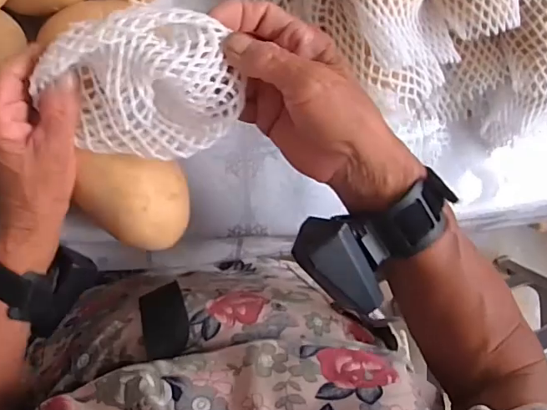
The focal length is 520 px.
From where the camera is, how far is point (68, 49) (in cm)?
26.2

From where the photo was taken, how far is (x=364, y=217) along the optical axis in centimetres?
30.9

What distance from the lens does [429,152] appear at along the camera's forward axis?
45.3 cm

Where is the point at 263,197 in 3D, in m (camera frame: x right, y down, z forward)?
(-0.008, -0.006, 0.417)

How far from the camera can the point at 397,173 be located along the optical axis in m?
0.29

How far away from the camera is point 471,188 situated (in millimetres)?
455

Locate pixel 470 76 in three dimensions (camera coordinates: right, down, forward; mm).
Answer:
(175, -102, 411)

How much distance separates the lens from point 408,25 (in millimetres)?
351

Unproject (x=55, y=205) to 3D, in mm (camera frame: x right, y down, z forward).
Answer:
(-137, 1, 304)

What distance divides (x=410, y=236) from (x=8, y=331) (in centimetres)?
25.7

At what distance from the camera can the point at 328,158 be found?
29.5 centimetres

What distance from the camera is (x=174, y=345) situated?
0.999 feet

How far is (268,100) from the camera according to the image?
0.32 meters

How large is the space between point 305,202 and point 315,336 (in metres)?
0.12
